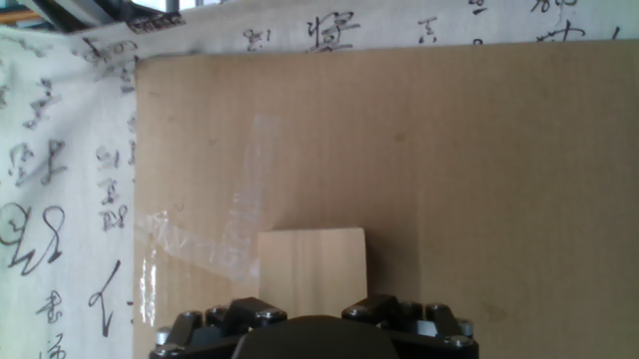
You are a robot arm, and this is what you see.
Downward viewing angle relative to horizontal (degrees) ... 84
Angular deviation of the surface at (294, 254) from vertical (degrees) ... 89
